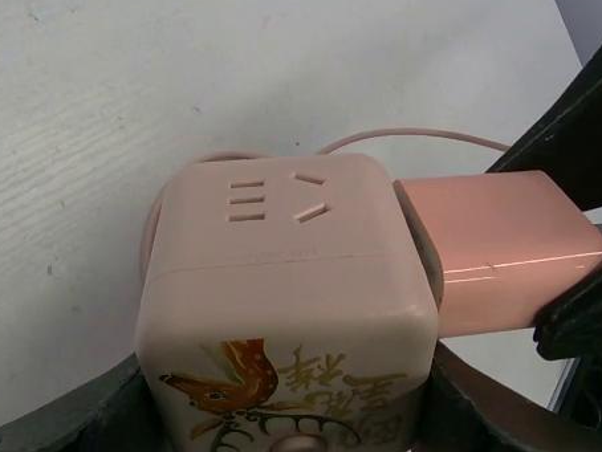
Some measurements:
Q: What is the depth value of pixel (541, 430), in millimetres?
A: 73
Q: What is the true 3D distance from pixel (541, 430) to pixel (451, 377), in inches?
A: 1.1
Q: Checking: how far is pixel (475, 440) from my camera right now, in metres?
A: 0.081
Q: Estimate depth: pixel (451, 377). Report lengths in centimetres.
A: 10.0
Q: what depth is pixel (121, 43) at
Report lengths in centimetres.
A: 24.0
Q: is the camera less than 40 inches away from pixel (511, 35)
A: Yes
